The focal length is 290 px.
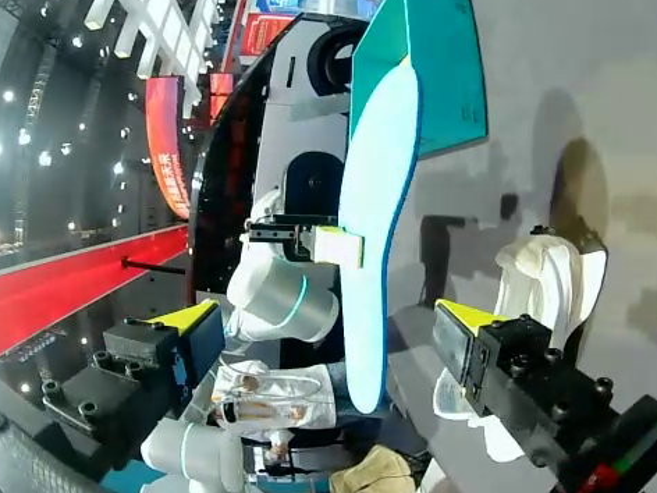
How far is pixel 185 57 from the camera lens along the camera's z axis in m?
5.618

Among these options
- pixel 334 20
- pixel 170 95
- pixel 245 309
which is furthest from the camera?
pixel 170 95

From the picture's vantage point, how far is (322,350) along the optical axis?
9.512 ft

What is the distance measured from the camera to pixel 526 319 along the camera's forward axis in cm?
7.8

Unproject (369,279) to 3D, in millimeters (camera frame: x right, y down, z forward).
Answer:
(26, 21, 189)

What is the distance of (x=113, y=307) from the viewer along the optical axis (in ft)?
18.700

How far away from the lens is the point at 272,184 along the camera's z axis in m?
2.579

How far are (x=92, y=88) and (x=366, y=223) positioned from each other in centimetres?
686.1

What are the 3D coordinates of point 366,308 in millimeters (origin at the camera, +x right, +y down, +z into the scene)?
(25, 42, 194)

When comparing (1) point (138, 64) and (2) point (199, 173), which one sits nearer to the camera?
(2) point (199, 173)

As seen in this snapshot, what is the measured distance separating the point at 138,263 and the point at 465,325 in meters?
7.533

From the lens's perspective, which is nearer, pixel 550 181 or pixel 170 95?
pixel 550 181

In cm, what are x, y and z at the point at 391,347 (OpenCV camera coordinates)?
(16.4, 27.0, 73.8)

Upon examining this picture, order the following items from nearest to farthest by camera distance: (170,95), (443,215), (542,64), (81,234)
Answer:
(542,64), (443,215), (81,234), (170,95)

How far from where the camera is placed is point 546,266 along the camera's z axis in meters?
0.204

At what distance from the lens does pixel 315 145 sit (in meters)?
2.595

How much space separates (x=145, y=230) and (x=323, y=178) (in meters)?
7.674

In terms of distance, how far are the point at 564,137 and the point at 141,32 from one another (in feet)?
26.506

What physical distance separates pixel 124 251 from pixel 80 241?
4.370 ft

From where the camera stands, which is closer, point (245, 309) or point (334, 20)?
point (245, 309)

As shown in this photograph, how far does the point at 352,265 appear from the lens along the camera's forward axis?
19.5cm

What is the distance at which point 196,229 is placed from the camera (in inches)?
102.45

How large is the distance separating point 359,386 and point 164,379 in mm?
169
